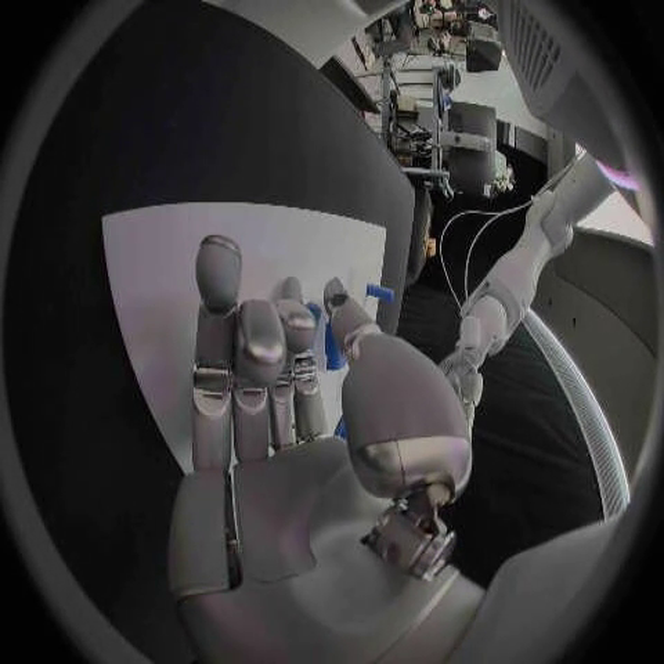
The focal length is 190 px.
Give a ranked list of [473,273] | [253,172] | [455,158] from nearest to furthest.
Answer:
[253,172] < [455,158] < [473,273]

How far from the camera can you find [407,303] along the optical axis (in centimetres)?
220.3

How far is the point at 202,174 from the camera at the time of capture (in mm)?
73

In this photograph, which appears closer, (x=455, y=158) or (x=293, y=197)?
(x=293, y=197)

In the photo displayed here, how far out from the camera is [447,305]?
88.95 inches

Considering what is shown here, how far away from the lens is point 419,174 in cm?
94.6

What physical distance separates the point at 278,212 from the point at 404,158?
139.0 cm

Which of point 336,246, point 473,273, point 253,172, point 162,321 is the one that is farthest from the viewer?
point 473,273

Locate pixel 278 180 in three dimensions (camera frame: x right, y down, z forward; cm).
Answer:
(-3.6, -9.0, 11.8)

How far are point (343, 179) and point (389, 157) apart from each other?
197 millimetres

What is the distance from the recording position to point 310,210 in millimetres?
151

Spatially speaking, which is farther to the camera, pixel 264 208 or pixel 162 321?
pixel 264 208

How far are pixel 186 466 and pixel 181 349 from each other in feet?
0.230

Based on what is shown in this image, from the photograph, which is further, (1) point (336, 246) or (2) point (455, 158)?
(2) point (455, 158)

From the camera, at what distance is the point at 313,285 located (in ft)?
0.575

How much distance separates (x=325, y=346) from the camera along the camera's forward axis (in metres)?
0.188

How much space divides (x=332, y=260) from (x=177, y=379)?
166 millimetres

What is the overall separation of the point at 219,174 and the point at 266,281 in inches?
2.58

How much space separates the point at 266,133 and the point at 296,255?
80 mm

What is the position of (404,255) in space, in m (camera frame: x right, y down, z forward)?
(0.263, -0.209, 0.581)

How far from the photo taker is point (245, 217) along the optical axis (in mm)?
101

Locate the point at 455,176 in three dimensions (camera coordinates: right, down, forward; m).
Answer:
(0.844, -0.818, 0.885)

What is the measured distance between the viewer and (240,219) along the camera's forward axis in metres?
0.098
